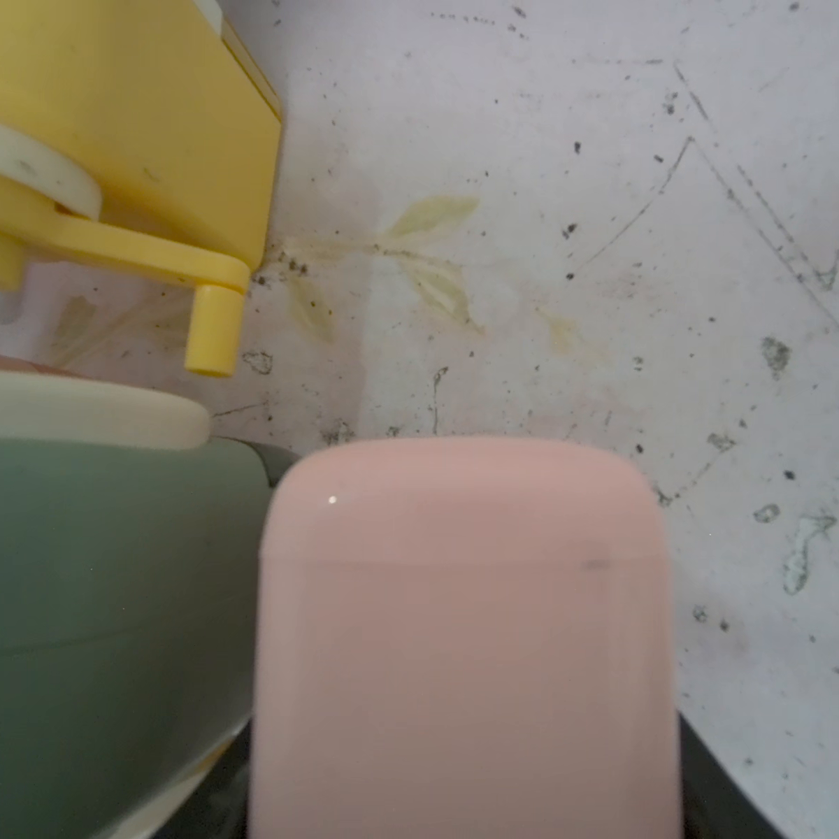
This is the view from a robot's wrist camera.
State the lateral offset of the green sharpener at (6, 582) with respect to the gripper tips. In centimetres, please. left by 6.2
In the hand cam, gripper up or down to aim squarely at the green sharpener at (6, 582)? up
